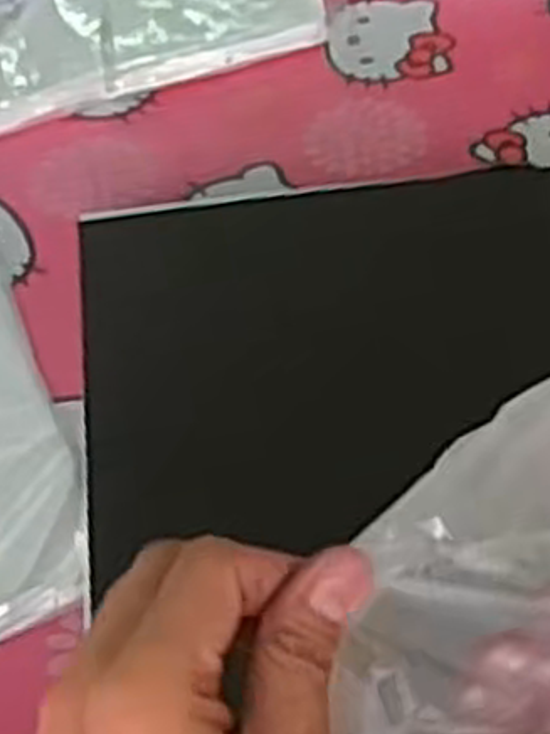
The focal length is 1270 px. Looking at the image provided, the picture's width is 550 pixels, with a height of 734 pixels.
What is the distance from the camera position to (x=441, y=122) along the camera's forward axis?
2.334 ft

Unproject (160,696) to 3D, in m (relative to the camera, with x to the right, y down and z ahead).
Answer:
(-0.026, 0.074, 0.286)

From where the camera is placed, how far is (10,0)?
771 millimetres

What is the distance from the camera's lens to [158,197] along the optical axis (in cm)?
68.4

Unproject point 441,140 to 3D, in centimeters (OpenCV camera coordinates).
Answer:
(9.3, -12.5, 70.1)

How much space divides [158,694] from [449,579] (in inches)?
3.28

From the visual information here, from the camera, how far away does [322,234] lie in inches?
24.87

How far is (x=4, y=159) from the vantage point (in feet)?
2.304

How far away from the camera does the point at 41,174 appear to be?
69.6 cm

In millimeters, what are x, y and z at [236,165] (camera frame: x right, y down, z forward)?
(-20, -109, 698)

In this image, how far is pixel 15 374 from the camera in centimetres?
60.6

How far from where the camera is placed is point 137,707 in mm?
285

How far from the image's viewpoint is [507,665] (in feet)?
1.047
